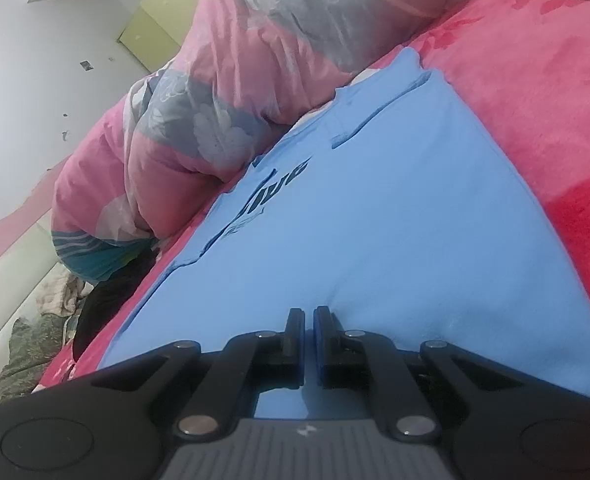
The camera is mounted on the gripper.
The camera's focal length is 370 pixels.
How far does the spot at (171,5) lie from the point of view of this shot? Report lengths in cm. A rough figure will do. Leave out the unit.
199

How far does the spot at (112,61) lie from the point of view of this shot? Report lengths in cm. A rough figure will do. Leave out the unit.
215

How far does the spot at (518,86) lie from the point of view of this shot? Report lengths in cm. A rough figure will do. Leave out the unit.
17

